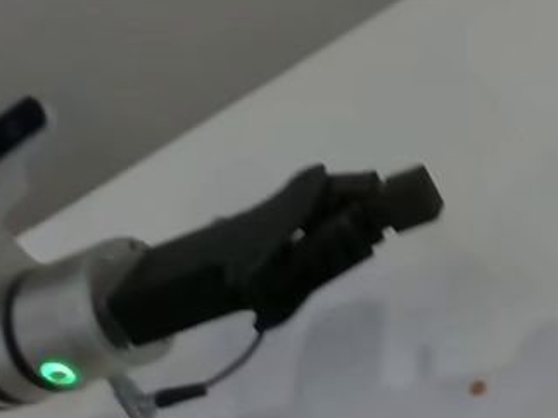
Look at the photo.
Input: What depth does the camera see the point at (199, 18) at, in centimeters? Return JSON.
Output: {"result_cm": 122.2}
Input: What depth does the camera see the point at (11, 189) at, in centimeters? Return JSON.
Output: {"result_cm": 48.1}
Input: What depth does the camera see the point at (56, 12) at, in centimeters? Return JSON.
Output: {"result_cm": 117.9}
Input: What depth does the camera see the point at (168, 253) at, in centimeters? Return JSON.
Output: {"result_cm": 45.2}
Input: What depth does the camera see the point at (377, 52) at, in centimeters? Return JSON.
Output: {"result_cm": 86.9}
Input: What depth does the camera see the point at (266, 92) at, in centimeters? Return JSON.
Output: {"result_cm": 90.8}
